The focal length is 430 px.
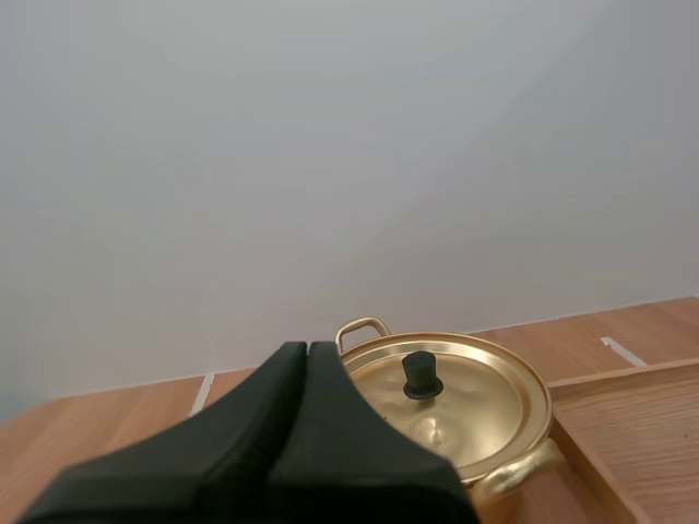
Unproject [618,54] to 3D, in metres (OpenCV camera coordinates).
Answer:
(0.275, -0.210, 0.439)

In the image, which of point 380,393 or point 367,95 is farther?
point 367,95

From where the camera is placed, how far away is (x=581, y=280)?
0.51 m

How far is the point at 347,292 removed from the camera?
49.3 centimetres

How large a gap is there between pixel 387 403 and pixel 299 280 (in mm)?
220

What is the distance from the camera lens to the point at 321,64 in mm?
418

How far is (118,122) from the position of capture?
0.42m

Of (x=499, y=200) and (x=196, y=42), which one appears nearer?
(x=196, y=42)

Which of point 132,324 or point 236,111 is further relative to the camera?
point 132,324

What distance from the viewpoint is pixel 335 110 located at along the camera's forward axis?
43.2 cm

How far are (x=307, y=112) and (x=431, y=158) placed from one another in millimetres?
139

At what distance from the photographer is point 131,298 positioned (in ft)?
1.55

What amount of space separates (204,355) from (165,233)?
0.15m

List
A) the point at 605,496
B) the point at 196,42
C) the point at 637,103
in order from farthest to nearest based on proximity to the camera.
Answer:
the point at 637,103
the point at 196,42
the point at 605,496

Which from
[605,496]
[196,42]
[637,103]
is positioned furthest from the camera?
[637,103]

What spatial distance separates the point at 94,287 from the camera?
0.47 metres

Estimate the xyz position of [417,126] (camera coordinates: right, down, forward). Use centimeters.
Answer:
(6.6, -13.5, 44.3)

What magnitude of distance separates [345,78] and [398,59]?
0.182 ft

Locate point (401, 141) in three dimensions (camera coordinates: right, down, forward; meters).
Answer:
(0.049, -0.120, 0.447)

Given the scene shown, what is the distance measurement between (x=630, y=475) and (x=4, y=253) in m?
0.60

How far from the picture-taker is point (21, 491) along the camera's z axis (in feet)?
1.20

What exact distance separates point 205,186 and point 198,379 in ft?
0.75

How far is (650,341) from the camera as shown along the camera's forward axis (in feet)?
1.49
